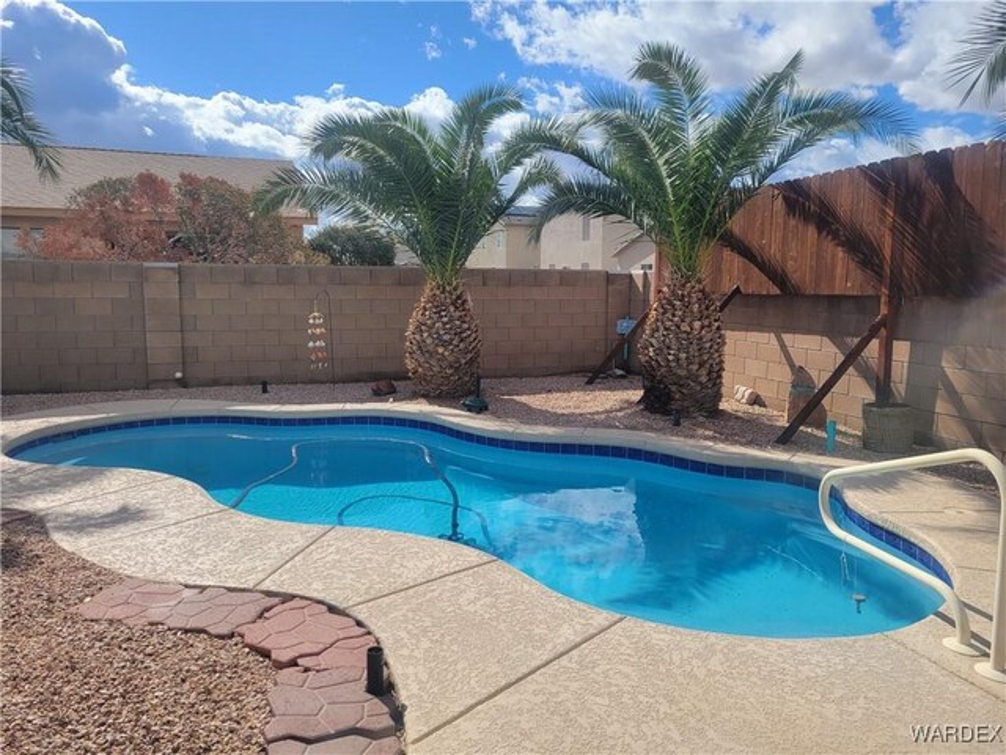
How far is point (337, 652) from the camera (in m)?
2.963
